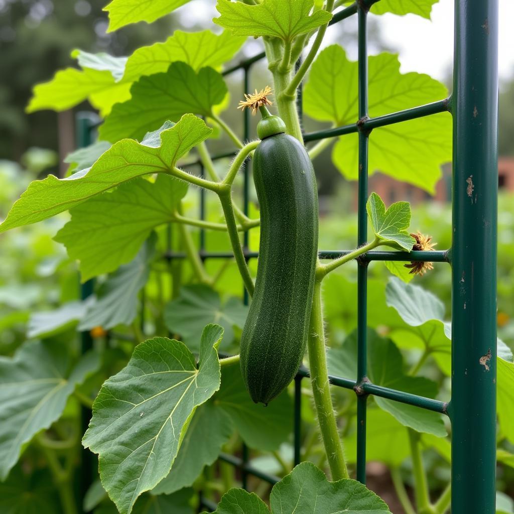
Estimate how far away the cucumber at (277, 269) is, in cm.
50.9
